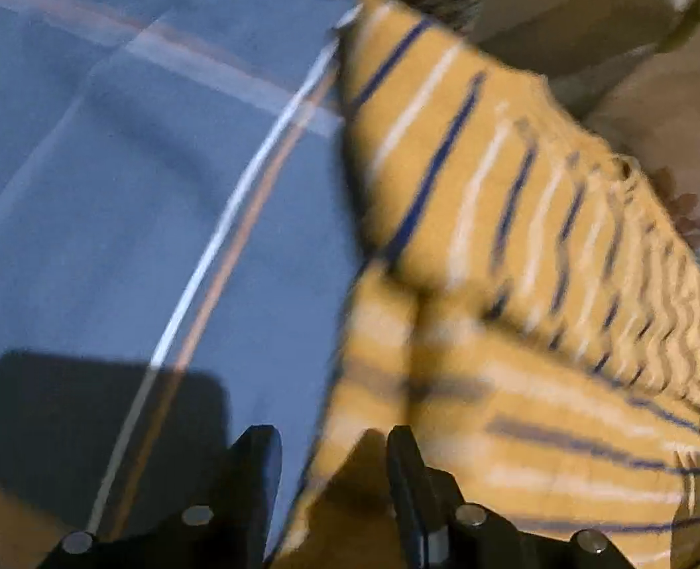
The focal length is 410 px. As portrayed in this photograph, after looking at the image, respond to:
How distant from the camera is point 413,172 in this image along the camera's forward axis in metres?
0.15

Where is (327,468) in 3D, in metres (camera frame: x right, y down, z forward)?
(-0.007, 0.057, 0.118)

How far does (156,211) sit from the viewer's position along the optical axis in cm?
12.6

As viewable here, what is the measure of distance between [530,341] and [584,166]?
14.7 centimetres

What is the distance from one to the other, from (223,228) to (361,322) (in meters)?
0.06

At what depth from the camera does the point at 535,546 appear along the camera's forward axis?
67 millimetres

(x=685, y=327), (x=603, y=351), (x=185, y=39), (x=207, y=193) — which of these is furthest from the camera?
(x=685, y=327)

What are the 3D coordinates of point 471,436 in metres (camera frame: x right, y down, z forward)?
(0.043, 0.052, 0.131)

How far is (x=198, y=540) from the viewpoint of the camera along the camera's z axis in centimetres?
6.3

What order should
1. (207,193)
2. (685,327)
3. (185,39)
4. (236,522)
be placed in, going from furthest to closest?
(685,327) → (185,39) → (207,193) → (236,522)

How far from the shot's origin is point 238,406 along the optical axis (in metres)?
0.12

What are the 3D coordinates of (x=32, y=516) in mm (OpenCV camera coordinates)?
(-91, 63, 76)

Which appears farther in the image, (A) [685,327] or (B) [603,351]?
(A) [685,327]

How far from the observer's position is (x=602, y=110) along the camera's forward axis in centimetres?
30.7

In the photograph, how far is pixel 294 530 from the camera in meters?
0.11

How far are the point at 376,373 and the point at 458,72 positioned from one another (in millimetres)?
155

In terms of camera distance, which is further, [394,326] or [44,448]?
[394,326]

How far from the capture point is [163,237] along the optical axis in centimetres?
12.4

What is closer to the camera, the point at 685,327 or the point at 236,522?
the point at 236,522

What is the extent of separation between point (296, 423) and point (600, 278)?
0.595 ft

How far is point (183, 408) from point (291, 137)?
0.11m

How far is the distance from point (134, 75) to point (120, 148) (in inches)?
1.60

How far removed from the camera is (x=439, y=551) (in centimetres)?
6.7
